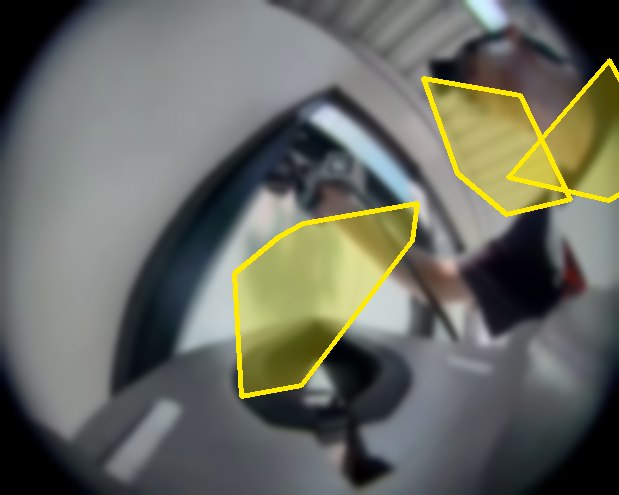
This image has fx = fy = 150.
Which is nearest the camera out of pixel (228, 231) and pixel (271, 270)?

pixel (228, 231)

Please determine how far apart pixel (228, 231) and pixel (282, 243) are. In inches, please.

6.0

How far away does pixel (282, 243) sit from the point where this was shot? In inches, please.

15.1

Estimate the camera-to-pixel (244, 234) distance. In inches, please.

13.4

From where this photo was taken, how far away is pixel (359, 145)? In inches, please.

30.7

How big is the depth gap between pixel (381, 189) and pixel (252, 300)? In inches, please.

8.3

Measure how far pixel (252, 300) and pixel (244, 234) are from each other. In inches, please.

6.3

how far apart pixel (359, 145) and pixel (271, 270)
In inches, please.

35.4

